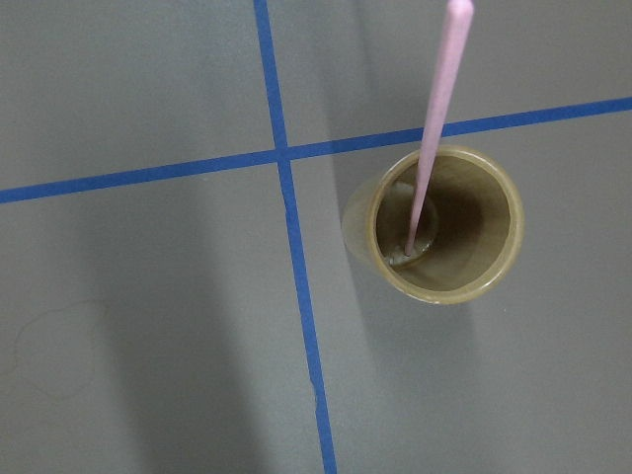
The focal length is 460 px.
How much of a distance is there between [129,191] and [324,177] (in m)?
0.150

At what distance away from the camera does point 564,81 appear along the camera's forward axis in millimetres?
361

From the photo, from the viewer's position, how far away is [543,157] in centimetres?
36.3

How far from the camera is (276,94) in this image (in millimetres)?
351

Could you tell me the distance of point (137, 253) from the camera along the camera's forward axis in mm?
353

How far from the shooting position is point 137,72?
34.6 centimetres

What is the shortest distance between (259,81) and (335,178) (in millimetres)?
94

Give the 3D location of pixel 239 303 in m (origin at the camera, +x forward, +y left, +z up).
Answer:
(0.358, 0.061, -0.053)

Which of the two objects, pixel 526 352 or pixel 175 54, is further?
pixel 526 352

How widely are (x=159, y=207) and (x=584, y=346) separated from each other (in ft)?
1.173

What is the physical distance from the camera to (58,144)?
1.134 feet

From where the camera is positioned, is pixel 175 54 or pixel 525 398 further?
pixel 525 398

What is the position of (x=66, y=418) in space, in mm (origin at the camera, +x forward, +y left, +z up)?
(356, 196, -143)

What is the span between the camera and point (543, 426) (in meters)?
0.373

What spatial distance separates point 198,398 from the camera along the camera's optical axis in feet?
1.182

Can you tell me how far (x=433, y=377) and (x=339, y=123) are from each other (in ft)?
0.707

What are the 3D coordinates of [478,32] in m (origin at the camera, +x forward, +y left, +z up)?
(0.356, -0.126, 0.159)

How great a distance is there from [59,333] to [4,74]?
0.200 metres

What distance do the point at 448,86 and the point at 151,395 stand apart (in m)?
0.315

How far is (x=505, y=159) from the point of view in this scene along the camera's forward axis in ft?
1.188
